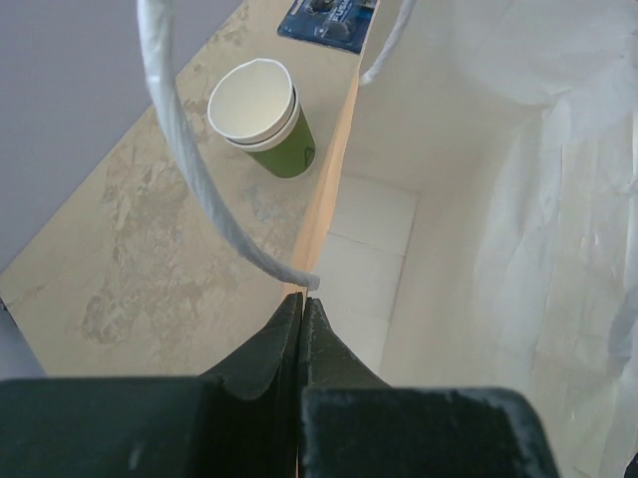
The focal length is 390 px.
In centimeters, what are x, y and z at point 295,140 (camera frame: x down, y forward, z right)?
(-10.7, 41.0, -3.1)

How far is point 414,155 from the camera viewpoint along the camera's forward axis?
332 mm

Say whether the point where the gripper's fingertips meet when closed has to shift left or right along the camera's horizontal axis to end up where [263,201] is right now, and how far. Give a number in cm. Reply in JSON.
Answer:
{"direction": "left", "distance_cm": 6.8}

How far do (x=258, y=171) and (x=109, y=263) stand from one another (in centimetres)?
24.1

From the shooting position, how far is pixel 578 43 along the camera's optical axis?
176 mm

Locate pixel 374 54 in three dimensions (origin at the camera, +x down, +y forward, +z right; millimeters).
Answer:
(-109, 224, 28)

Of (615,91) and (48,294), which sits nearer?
(615,91)

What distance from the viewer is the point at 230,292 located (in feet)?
1.51

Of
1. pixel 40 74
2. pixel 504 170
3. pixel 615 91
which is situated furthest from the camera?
pixel 40 74

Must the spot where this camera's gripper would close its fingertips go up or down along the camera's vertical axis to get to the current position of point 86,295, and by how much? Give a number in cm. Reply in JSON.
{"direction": "down", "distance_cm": 4.7}

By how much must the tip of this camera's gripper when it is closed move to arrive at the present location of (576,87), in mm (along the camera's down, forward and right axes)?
(-99, 37, 129)

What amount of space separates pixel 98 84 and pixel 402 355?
51.8 cm

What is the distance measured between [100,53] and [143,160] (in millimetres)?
144

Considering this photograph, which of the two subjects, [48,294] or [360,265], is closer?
[360,265]

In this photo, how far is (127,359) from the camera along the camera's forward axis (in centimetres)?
47.3

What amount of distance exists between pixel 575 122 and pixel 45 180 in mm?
628

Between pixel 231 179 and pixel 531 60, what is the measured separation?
38.2 centimetres

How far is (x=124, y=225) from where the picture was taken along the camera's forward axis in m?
0.53

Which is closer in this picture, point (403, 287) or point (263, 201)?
point (403, 287)

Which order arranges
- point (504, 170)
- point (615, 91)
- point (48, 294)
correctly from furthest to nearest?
point (48, 294), point (504, 170), point (615, 91)

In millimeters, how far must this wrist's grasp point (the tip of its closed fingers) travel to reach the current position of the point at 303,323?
35

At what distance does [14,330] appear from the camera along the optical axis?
547 millimetres

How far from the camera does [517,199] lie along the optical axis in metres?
0.22

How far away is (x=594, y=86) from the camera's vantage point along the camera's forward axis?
0.18 m

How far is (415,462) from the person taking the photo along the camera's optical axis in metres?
0.03

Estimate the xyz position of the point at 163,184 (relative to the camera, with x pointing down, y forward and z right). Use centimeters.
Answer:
(-7.9, 53.5, -22.3)

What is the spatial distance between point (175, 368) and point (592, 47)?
1.540 feet
